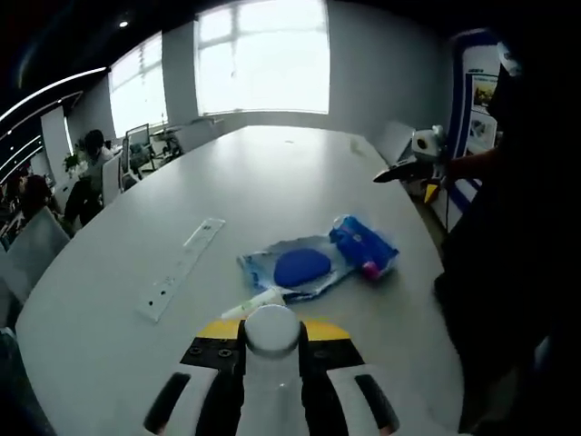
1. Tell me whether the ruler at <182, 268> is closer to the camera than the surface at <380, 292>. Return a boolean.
false
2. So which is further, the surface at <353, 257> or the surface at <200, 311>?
the surface at <353, 257>
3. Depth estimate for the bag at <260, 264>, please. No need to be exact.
about 337 mm
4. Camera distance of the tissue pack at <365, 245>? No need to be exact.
about 329 mm
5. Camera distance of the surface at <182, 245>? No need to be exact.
about 408 mm
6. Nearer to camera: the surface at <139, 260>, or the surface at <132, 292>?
the surface at <132, 292>
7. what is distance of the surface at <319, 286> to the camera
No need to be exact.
about 313 mm
